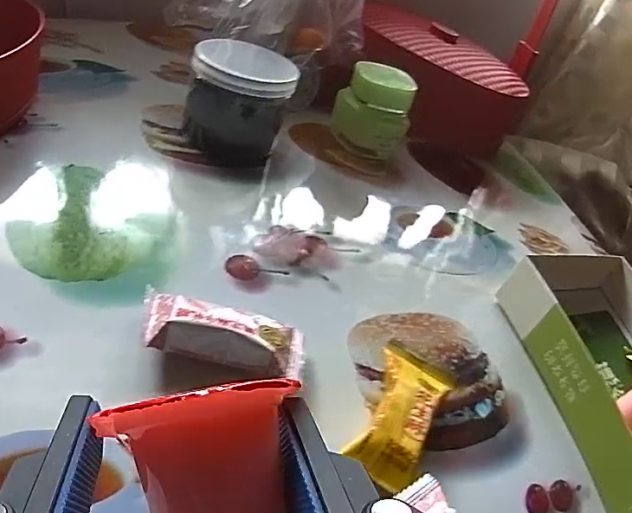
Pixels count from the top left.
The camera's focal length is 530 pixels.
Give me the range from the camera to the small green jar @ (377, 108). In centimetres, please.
roughly 39.0 cm
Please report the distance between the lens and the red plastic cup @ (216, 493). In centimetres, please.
roughly 9.4 cm
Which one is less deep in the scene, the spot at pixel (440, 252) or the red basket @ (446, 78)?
the spot at pixel (440, 252)
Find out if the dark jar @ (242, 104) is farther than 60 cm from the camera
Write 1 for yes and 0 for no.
0
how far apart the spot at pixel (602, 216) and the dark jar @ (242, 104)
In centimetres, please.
roughly 61.1 cm
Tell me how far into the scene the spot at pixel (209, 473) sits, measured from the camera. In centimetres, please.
roughly 9.3 cm
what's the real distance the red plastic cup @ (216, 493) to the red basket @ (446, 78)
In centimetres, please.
roughly 42.9 cm
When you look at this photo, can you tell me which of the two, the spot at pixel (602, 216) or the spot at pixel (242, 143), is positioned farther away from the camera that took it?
the spot at pixel (602, 216)
